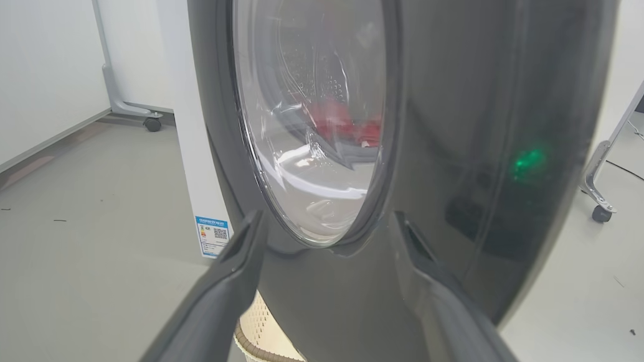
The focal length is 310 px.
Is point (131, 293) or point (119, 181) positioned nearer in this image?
point (131, 293)

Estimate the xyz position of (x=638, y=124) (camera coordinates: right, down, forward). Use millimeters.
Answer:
(2165, -394, 1916)

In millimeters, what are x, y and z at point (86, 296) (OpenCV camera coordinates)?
(-402, 198, 517)

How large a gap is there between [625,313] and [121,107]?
5.196 ft

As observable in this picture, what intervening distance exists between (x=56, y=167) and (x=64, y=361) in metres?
0.536

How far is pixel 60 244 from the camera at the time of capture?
1.931ft

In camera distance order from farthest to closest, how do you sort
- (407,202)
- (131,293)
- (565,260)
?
(565,260) > (131,293) > (407,202)

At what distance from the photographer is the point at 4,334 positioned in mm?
438

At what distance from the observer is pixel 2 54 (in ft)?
2.377

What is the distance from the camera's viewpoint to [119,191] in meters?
0.746

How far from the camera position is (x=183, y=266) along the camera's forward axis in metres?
0.609

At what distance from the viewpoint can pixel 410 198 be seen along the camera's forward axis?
0.394 ft

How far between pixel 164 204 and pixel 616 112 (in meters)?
1.328

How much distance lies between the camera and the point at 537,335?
0.593 m

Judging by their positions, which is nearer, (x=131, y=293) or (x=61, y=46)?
(x=131, y=293)

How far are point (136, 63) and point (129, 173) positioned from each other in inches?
16.66

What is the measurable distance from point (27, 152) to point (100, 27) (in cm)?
44.4

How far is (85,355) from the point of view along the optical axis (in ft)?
1.448

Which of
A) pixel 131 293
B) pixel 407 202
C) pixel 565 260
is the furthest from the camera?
pixel 565 260

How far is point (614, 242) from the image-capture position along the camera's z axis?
844 mm

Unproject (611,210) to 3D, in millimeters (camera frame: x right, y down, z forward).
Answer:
(915, 93, 894)

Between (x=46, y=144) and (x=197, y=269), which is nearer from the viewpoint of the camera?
(x=197, y=269)

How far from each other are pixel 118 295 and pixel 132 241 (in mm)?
132
